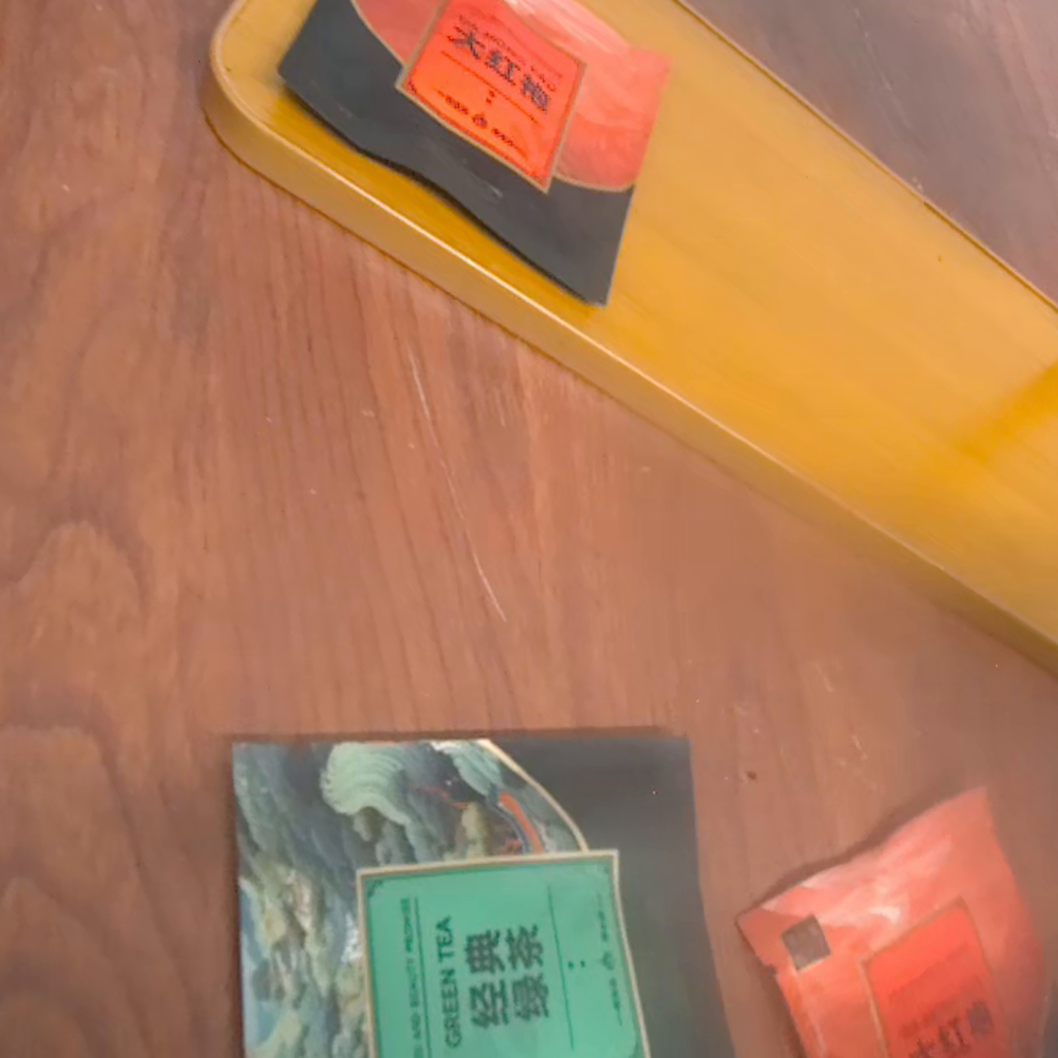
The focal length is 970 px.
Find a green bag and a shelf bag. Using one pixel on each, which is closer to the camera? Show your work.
Green bag: pixel (501, 1024), depth ≈ 16.5 cm
Shelf bag: pixel (475, 81), depth ≈ 22.4 cm
Depths: 16.5 < 22.4
Closer: green bag
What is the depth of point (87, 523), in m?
0.17
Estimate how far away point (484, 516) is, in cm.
20.5
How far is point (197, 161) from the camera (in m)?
0.20
